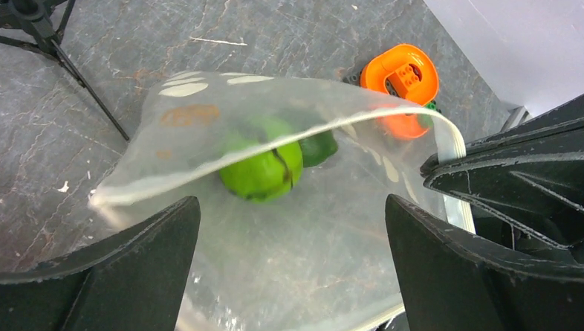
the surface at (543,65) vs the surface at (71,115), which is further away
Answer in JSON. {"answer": "surface at (543,65)"}
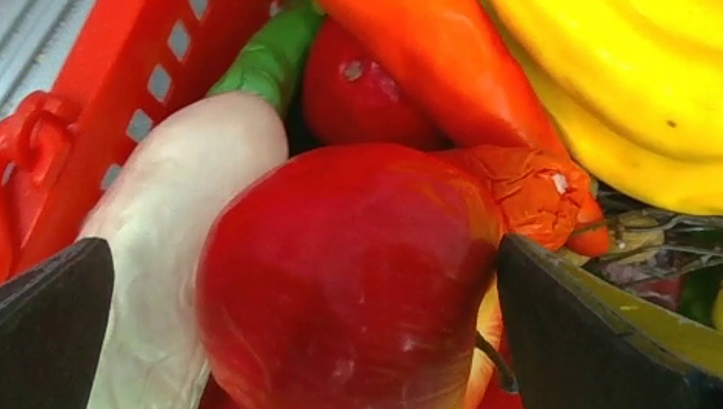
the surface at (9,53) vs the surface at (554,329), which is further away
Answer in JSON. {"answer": "surface at (9,53)"}
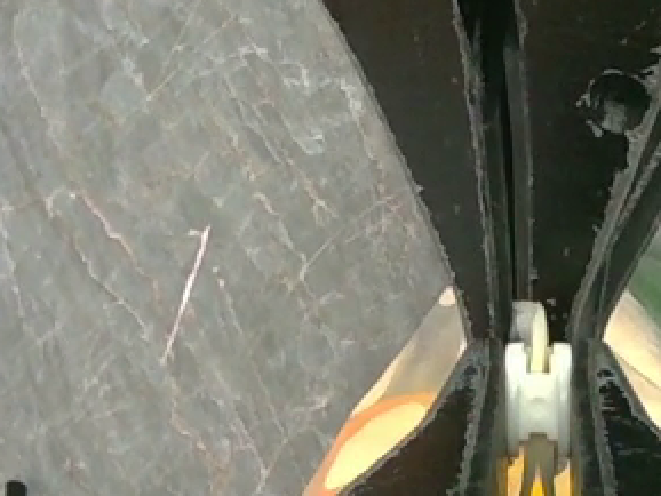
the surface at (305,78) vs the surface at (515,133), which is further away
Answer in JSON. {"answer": "surface at (305,78)"}
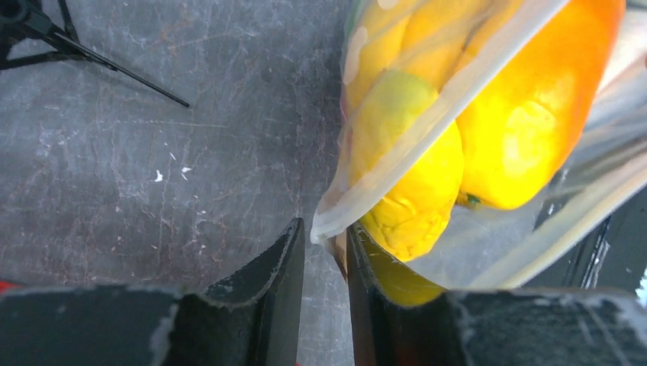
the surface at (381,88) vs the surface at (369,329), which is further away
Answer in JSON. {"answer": "surface at (381,88)"}
